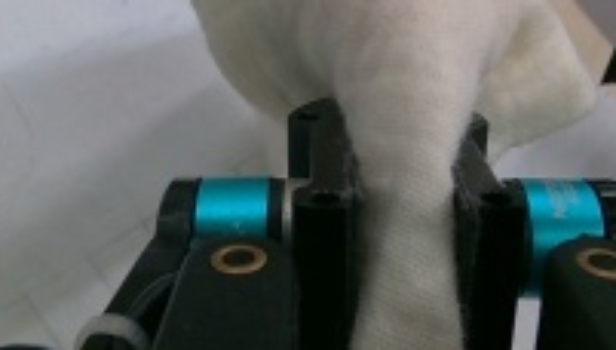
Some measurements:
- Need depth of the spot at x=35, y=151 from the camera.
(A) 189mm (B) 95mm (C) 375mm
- A
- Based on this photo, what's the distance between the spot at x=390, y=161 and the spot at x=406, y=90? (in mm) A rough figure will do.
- 11mm
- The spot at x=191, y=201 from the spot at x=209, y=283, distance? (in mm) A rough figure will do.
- 19mm
